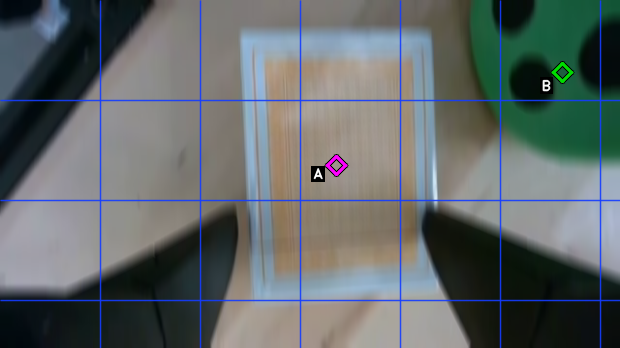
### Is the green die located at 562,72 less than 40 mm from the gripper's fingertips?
nope

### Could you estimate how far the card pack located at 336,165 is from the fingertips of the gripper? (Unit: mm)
21 mm

